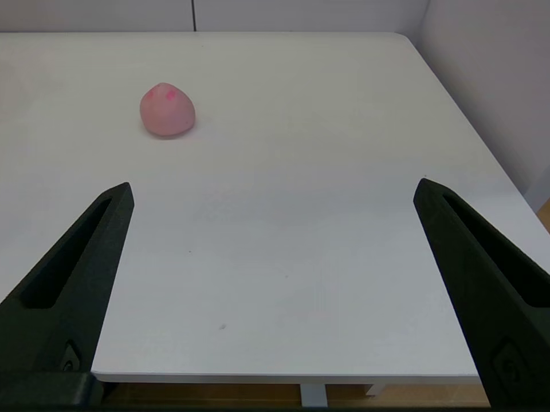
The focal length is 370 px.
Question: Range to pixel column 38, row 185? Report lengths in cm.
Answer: 35.8 cm.

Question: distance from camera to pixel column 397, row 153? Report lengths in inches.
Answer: About 16.9 in.

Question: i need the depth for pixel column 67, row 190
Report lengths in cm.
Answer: It's 35.6 cm away.

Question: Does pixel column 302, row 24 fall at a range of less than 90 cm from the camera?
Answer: Yes

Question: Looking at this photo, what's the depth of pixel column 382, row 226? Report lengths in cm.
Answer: Roughly 34.8 cm.

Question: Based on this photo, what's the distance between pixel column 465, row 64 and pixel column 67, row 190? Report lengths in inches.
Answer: That's roughly 21.1 in.

